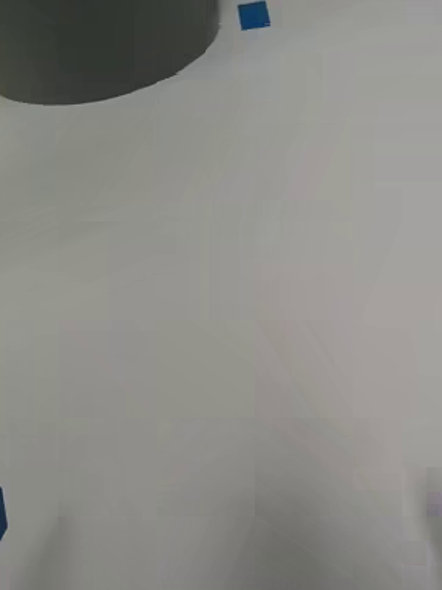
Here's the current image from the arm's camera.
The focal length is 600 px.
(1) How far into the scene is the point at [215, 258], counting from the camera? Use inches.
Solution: I'd estimate 9.9 in.
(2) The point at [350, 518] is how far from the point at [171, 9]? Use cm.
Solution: I get 28.0 cm.
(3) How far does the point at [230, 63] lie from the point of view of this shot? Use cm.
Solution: Around 35.8 cm.
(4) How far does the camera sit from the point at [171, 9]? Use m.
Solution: The camera is 0.333 m from the point at [171, 9].
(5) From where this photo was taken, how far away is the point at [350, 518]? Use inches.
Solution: 6.8 in.
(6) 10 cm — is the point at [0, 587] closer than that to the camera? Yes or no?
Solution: No.
